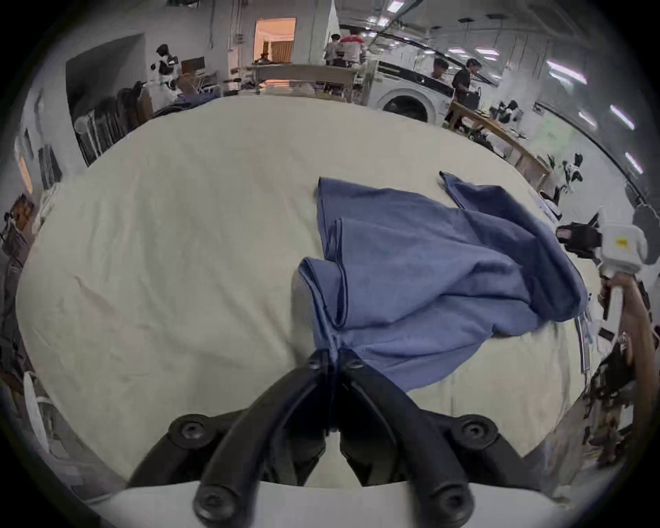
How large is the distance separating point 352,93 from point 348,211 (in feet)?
5.55

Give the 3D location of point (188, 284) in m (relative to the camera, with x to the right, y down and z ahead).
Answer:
(-0.136, 0.019, 0.155)

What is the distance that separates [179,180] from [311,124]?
34.1cm

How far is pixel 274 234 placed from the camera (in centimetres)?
20.3

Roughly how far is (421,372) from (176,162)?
0.46m

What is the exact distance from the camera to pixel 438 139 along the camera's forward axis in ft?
1.80

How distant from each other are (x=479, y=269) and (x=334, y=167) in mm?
259

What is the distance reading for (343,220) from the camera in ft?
0.68

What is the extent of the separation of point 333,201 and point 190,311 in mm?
200

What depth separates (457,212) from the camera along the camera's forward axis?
0.845 feet

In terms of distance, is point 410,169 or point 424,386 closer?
point 424,386

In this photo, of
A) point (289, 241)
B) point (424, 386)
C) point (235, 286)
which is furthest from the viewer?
point (289, 241)

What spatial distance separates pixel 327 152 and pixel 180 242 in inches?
11.09

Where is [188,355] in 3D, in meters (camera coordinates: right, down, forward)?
(-0.120, 0.077, 0.126)

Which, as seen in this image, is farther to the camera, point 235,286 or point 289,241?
point 289,241

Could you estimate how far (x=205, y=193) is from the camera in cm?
21.8

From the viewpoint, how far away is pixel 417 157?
0.39 meters

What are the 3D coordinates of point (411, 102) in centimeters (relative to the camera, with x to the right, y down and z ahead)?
(58.3, -116.6, 101.5)

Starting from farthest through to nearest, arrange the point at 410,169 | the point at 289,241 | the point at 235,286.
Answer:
the point at 410,169 > the point at 289,241 > the point at 235,286

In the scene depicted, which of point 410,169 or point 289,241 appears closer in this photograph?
point 289,241

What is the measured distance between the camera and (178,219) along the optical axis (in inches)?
7.43

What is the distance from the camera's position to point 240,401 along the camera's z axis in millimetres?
117

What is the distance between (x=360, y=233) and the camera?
0.659 ft
